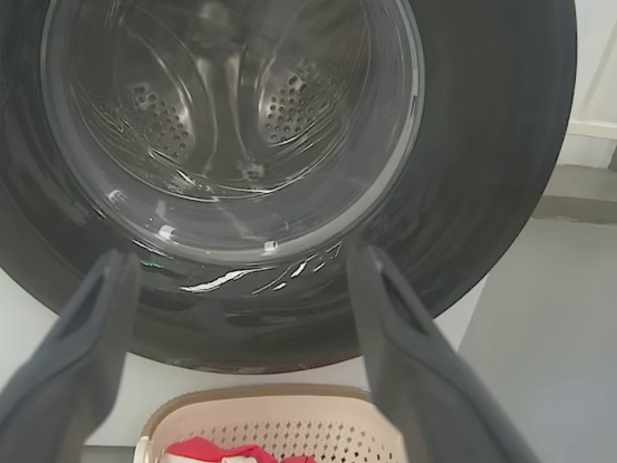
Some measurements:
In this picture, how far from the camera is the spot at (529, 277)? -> Close to 51.3 inches.
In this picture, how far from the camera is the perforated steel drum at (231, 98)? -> Close to 19.7 inches.
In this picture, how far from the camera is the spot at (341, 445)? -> Close to 26.7 inches.
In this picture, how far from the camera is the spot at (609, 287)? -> Close to 52.4 inches.
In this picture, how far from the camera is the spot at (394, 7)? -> Close to 17.0 inches.
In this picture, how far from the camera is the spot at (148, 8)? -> Close to 17.5 inches.
